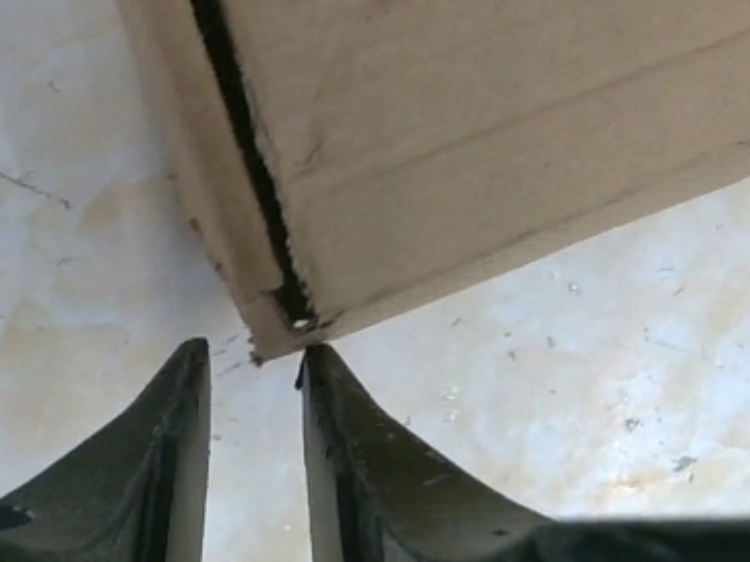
> L/R offset to the brown cardboard box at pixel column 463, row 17 from the tips, in meters? Leave out the unit. Count right as positive.
0.023
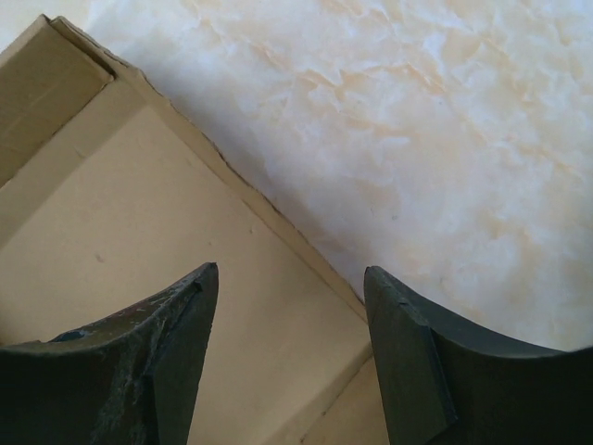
> L/R offset to the brown cardboard box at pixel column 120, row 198 from the tips, in meters? Leave out the unit. Positive means right.
-0.108
